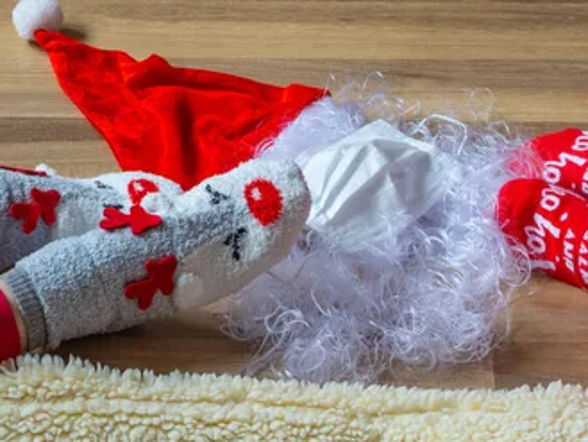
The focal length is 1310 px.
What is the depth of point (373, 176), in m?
1.281
